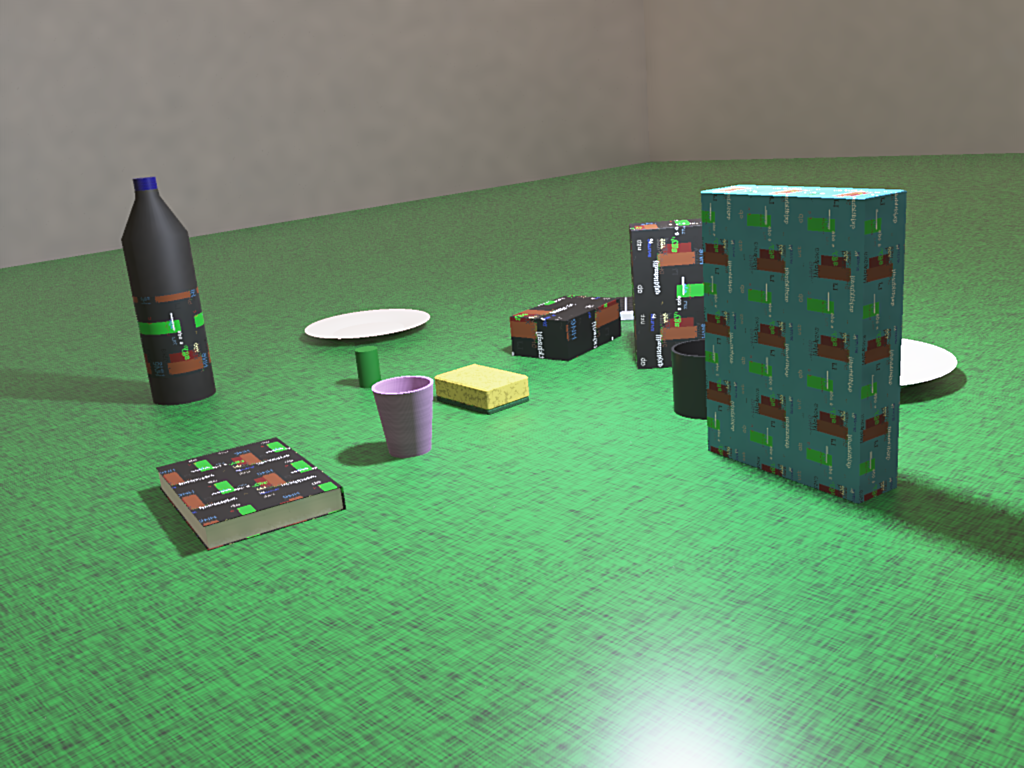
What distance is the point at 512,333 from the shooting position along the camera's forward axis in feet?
4.707

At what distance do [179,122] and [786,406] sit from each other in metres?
3.022

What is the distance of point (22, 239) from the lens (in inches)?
120.96

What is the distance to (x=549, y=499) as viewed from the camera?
2.998ft

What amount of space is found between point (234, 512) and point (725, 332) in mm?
500

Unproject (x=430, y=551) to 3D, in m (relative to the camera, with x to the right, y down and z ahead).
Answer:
(-0.071, 0.145, 0.827)

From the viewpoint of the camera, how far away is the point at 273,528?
89.7 centimetres

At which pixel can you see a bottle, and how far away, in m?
[166,300], 1.301 m

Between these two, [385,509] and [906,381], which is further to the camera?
[906,381]

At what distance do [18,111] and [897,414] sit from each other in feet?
9.878

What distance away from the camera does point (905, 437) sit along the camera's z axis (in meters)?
0.991

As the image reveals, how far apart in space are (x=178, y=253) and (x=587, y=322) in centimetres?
58.6

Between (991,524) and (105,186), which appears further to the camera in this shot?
(105,186)

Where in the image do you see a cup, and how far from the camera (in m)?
[406, 414], 1.036 m

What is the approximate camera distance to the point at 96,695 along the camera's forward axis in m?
0.656

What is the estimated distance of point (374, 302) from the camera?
195.6cm

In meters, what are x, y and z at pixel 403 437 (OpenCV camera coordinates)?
(-0.119, 0.059, 1.047)

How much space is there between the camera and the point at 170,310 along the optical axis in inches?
51.41

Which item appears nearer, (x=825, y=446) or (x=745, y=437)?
(x=825, y=446)
